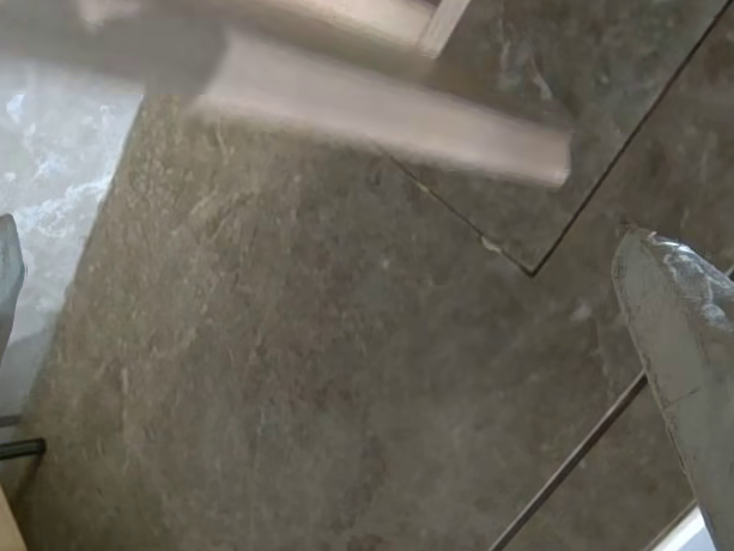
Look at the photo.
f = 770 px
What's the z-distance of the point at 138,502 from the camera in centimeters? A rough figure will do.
73 centimetres.

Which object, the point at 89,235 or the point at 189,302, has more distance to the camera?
The point at 89,235.

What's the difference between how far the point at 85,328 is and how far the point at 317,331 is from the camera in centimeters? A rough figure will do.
23 centimetres.

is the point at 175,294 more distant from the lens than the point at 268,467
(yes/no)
Yes.

